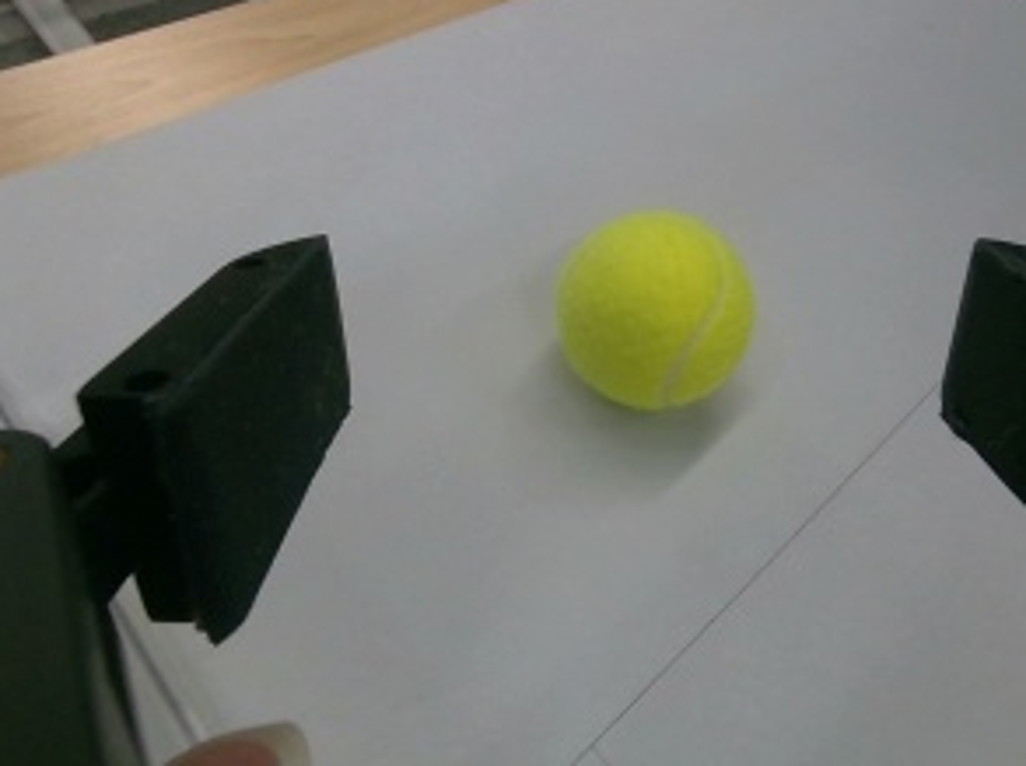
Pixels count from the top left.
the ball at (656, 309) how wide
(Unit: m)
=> 0.063 metres.
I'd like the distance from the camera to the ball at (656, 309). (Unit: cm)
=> 22.7 centimetres.
